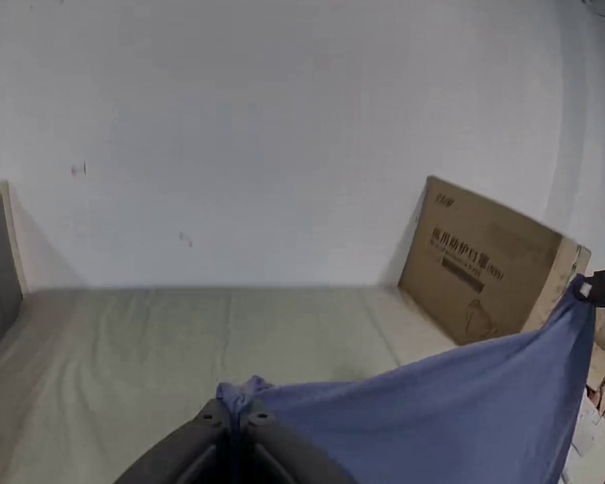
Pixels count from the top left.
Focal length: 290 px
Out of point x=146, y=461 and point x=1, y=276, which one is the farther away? Point x=1, y=276.
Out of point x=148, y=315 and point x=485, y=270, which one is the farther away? Point x=485, y=270.
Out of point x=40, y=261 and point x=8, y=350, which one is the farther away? Point x=40, y=261.
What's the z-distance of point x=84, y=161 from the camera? 0.647 m.
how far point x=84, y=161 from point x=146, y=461 0.879 m.
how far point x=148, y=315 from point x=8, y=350 0.415 m.
